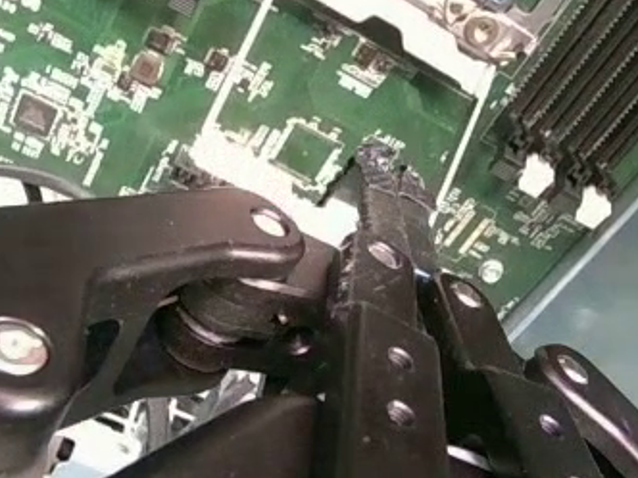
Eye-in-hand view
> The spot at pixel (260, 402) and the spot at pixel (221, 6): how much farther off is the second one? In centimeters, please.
The extra depth of the spot at pixel (221, 6) over the spot at pixel (260, 402) is 11.9 centimetres.
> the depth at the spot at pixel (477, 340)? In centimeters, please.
The depth of the spot at pixel (477, 340) is 11.7 centimetres.
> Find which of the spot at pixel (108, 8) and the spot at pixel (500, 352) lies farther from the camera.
Between the spot at pixel (108, 8) and the spot at pixel (500, 352), the more distant from the lens is the spot at pixel (108, 8).
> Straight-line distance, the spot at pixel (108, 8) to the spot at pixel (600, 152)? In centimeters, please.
The distance separating the spot at pixel (108, 8) and the spot at pixel (600, 152) is roughly 14.2 centimetres.
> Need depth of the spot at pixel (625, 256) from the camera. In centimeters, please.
The range from the camera to the spot at pixel (625, 256) is 21.9 centimetres.
